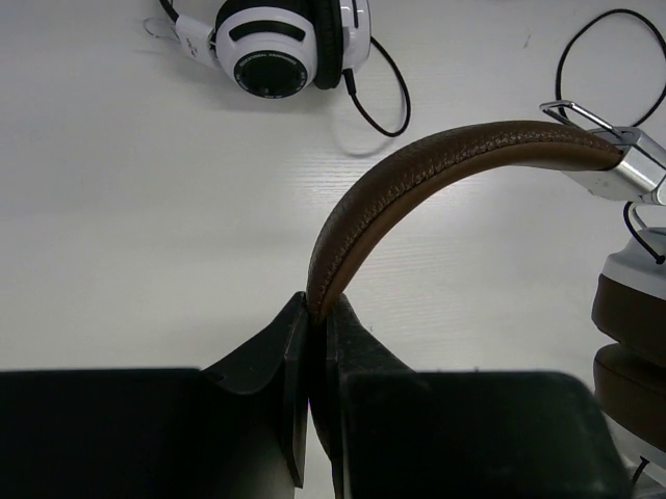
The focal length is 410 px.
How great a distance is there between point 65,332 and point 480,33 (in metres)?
0.54

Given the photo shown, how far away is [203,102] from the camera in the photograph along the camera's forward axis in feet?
1.34

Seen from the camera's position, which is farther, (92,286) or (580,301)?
(580,301)

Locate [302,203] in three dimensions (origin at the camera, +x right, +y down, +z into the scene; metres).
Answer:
(-0.035, -0.054, 0.421)

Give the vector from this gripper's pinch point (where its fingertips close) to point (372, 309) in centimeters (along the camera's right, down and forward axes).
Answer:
(4.4, 4.0, 27.8)

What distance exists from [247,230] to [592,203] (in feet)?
1.32

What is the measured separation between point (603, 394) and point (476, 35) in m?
0.43

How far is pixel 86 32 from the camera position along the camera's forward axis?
1.289 ft

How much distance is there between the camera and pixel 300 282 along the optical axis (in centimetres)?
41.6

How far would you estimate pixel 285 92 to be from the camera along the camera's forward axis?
0.39 m

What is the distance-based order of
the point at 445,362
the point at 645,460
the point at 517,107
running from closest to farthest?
1. the point at 645,460
2. the point at 445,362
3. the point at 517,107

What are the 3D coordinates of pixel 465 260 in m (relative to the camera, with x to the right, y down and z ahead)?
(0.143, 0.006, 0.449)

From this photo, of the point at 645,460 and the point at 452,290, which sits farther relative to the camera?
the point at 452,290

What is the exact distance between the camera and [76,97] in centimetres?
38.8

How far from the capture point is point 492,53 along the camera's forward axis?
1.541 ft

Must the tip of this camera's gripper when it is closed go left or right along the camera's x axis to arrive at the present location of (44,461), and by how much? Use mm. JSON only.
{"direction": "left", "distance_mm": 16}

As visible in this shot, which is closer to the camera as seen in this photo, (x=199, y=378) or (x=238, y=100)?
(x=199, y=378)

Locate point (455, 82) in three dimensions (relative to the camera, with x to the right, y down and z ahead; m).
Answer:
(0.135, -0.196, 0.459)

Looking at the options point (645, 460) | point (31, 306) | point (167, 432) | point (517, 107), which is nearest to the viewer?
point (167, 432)

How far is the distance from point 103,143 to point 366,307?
1.003 feet

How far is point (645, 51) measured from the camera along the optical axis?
507 mm

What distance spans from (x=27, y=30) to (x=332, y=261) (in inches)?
17.74

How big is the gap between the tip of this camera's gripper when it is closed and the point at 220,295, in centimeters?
27.5

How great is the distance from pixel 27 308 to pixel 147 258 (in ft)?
0.37

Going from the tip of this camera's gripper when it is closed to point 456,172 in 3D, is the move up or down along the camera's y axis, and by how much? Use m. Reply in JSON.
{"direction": "up", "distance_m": 0.039}

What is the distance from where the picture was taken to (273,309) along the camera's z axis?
1.344 ft

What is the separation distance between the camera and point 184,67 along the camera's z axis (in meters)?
0.41
